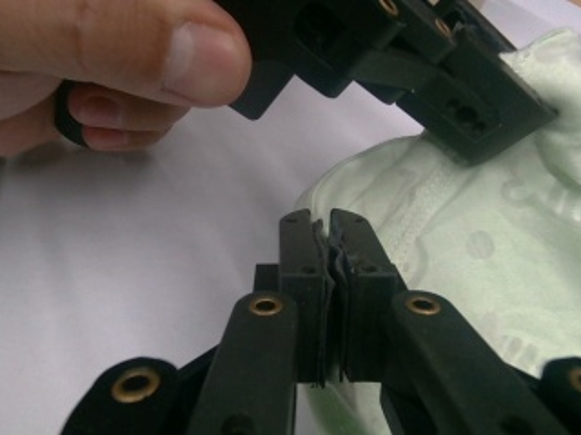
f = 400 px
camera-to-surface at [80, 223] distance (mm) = 146
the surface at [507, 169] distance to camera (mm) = 111
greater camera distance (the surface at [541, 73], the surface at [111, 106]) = surface at [111, 106]
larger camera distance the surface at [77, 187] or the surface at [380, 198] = surface at [77, 187]
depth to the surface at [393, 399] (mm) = 69
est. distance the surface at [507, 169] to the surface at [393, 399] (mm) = 76
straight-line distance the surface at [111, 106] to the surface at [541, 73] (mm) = 119
